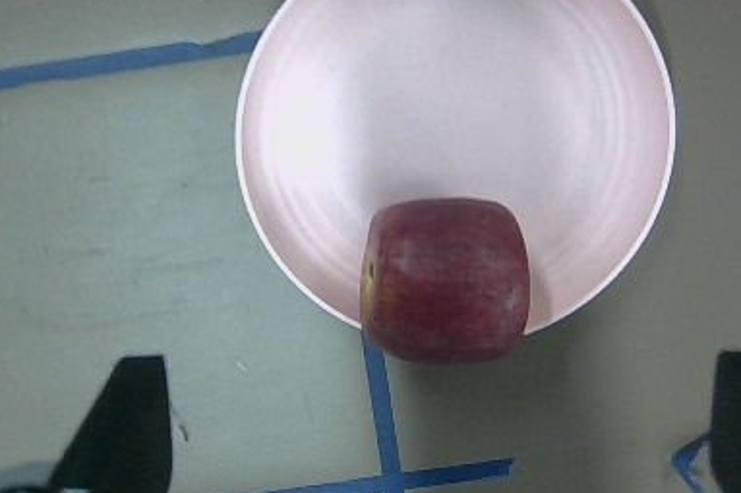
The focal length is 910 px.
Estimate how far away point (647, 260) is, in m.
0.45
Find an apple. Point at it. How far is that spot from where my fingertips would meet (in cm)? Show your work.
Where the fingertips would meet: at (438, 376), depth ~ 15.9 cm
Apple: at (445, 265), depth ~ 36.6 cm
Forward = object depth - fingertip depth = 36.6 - 15.9 = 20.7 cm
Right of the fingertips ~ 1.8 cm
Down from the fingertips ~ 0.5 cm
Straight-line distance = sqrt(forward**2 + right**2 + down**2) = sqrt(20.7**2 + 1.8**2 + 0.5**2) = 20.8 cm
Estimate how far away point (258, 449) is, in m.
0.46
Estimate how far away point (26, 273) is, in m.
0.44
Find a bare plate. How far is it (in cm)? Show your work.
Position in the image: (459, 55)
Opposite edges: (237, 114), (673, 133)
Size in the image = sqrt((673 - 237)**2 + (133 - 114)**2) = 436 px
Actual size ~ 19.6 cm
Distance from the camera = focal length * actual size / size in the image = 910 * 19.6 / 436 = 40.9 cm
